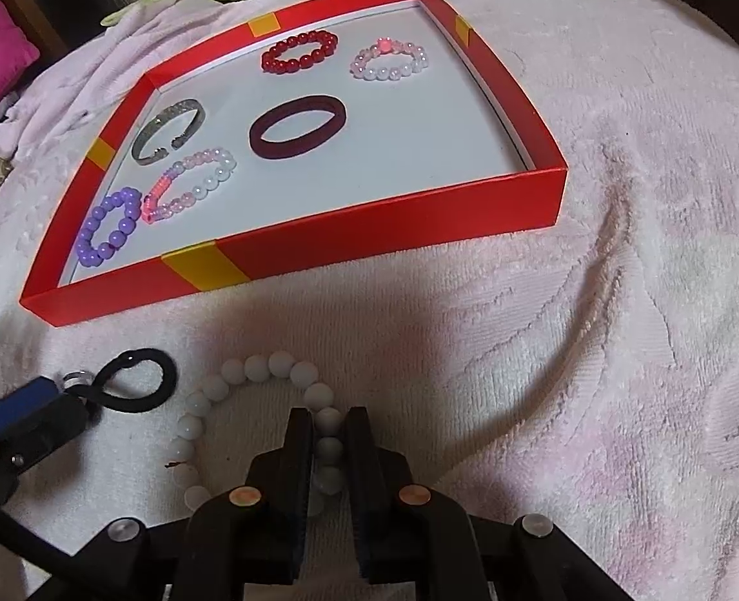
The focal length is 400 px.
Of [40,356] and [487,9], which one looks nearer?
[40,356]

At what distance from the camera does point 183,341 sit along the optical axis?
6.00 inches

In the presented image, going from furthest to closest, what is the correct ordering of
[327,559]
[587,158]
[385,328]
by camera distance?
[587,158]
[385,328]
[327,559]

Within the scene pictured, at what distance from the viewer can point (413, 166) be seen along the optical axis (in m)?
0.17

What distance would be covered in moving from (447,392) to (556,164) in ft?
0.29

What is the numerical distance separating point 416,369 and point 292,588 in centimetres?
8.0

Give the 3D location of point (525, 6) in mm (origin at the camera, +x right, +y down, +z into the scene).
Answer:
(149, -262, 263)

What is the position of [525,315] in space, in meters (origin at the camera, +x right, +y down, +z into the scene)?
(0.053, 0.005, 0.128)

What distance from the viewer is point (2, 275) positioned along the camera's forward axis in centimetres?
23.9

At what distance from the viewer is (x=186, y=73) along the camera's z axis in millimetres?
300

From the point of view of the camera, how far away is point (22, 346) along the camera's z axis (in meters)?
0.19

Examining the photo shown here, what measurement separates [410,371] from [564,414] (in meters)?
0.05

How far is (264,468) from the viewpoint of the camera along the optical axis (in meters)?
0.09

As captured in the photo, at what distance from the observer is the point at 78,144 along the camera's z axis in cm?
32.2

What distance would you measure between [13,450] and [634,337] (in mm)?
220

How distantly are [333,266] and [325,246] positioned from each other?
12 millimetres

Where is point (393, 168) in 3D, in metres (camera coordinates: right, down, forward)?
(0.012, -0.059, 0.171)

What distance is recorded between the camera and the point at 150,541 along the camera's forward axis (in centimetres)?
5.8

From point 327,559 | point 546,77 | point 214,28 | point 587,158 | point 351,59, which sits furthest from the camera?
point 214,28

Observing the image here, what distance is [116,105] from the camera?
1.247 feet

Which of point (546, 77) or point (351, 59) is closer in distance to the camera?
point (546, 77)

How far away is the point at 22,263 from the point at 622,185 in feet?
1.37

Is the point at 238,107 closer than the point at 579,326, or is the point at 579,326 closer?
the point at 579,326
